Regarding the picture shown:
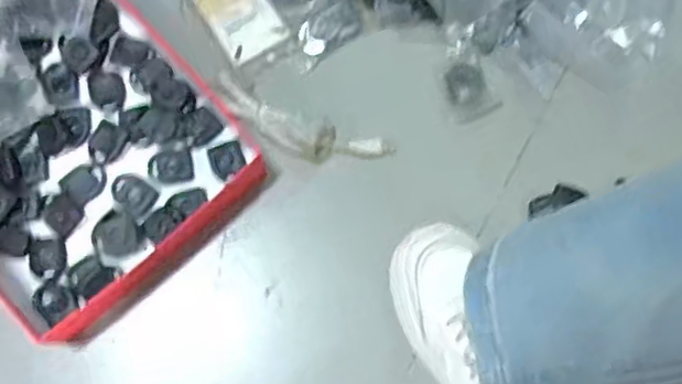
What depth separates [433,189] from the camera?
0.64m

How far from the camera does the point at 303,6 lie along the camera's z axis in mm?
655

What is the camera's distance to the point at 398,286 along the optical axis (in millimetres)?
581

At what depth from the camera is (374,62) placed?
654 mm

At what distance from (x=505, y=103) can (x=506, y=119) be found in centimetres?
1.6

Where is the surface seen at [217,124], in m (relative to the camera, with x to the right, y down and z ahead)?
(-0.112, -0.061, 0.632)

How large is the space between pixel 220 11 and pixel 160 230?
0.21 m

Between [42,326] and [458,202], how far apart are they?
0.38 m

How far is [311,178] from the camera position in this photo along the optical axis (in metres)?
0.63

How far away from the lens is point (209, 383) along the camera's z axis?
0.60 metres

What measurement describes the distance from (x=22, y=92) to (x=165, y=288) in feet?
0.71

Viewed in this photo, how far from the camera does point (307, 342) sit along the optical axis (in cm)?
60.5

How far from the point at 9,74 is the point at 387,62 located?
0.34 m

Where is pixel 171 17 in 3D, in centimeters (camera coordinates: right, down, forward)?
(-15.7, -16.1, 64.5)

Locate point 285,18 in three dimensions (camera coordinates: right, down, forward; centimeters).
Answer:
(-5.1, -16.2, 65.2)

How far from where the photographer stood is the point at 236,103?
632 millimetres

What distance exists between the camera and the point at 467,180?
2.095 feet

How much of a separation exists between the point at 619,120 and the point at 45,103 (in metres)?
0.53
